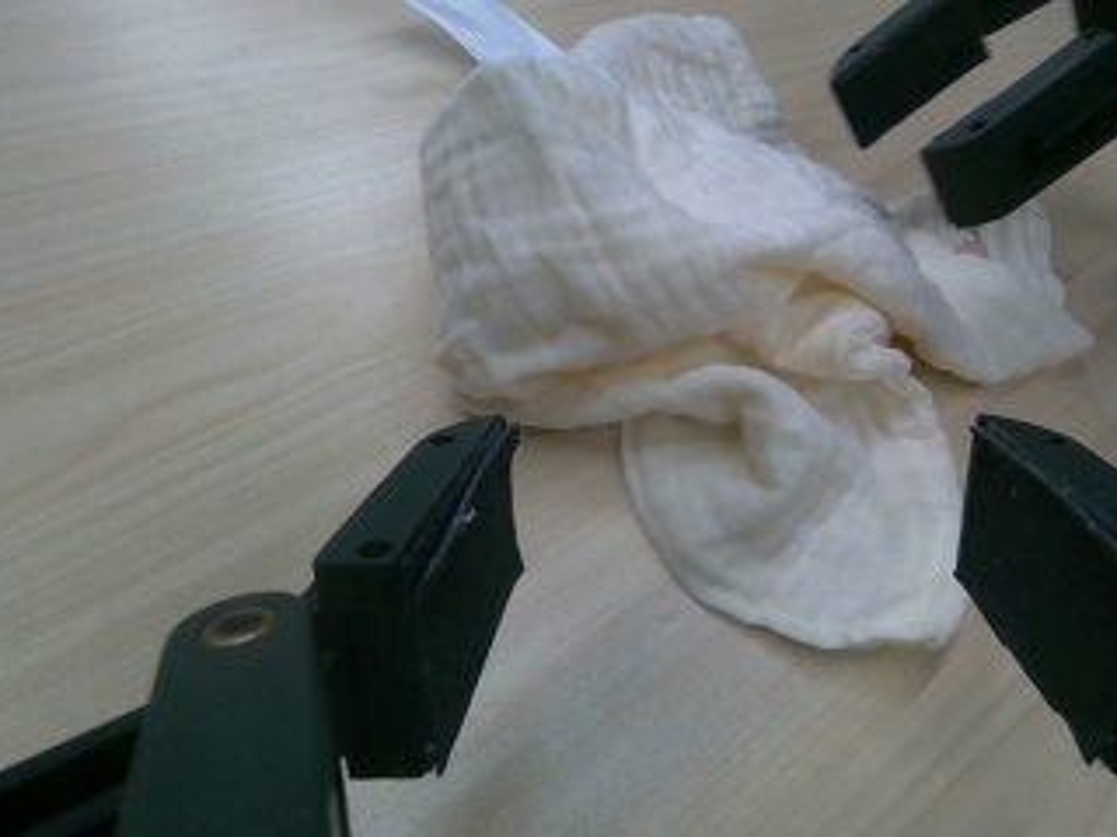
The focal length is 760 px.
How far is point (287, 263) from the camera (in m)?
0.195
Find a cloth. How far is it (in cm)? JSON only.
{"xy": [696, 294], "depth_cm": 15.7}
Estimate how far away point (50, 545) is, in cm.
13.9
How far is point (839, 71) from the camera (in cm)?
19.4
